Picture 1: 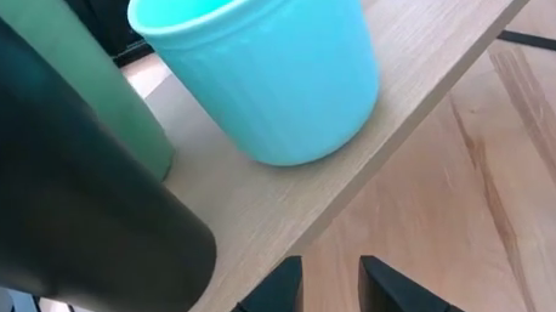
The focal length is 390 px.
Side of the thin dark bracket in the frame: right.
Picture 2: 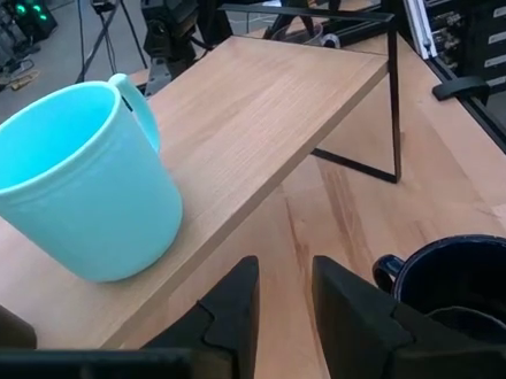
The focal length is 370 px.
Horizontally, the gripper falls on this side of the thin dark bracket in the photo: left
